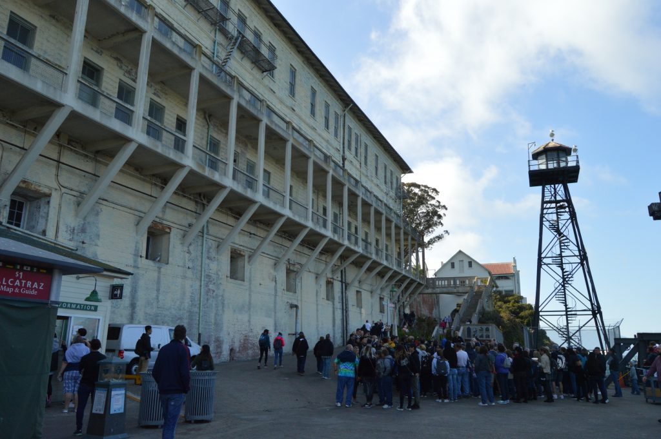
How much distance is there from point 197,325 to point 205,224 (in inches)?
160

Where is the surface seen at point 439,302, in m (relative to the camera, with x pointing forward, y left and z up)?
(51.19, -10.87, -8.27)

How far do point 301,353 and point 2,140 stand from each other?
1158cm

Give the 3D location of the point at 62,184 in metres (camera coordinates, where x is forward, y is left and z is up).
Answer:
(15.51, 8.05, 1.05)

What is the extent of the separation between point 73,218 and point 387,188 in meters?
31.6

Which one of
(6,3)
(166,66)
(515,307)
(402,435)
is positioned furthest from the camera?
(515,307)

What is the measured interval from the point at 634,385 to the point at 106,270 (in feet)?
62.5

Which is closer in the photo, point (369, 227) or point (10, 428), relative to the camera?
point (10, 428)

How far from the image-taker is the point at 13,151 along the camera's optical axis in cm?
1434

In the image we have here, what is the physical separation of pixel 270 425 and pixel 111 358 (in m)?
3.38

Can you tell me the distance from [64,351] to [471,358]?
11.6 metres

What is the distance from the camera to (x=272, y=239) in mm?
25984

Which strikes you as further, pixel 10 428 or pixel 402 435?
pixel 402 435

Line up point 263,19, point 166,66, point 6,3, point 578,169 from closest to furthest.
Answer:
1. point 6,3
2. point 166,66
3. point 263,19
4. point 578,169

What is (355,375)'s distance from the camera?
46.2 feet

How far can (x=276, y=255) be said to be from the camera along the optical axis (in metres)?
26.3

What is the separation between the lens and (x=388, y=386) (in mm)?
13812

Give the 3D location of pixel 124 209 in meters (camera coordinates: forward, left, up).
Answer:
(17.61, 7.03, 0.33)

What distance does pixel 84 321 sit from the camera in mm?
13883

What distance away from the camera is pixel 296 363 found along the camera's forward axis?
21844 millimetres

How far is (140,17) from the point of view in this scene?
16469 mm

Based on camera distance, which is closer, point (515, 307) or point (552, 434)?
point (552, 434)

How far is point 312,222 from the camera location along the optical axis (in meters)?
26.5
